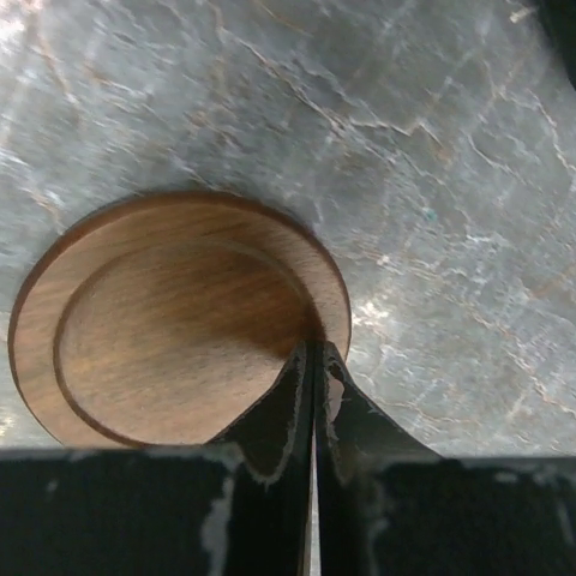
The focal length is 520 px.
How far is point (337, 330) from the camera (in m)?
0.151
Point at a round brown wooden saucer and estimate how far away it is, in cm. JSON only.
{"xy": [179, 291], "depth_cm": 13.1}
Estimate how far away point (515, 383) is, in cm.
19.5
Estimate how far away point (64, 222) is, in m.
0.121
